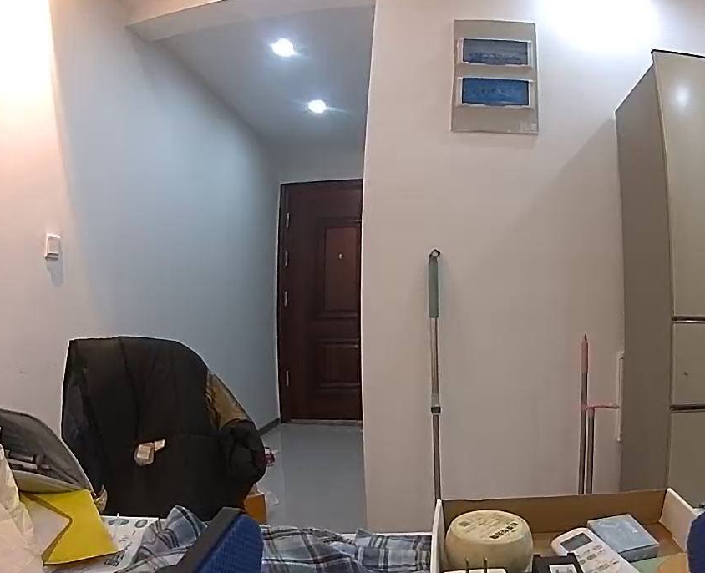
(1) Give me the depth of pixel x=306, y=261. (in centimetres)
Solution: 463.4 centimetres
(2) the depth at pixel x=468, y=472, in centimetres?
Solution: 171.4 centimetres
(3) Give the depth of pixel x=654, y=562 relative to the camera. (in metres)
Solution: 0.331 metres
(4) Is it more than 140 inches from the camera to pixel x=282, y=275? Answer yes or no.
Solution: Yes
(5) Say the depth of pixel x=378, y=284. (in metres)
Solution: 1.843 metres
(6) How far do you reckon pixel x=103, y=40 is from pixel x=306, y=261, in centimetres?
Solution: 288.0 centimetres
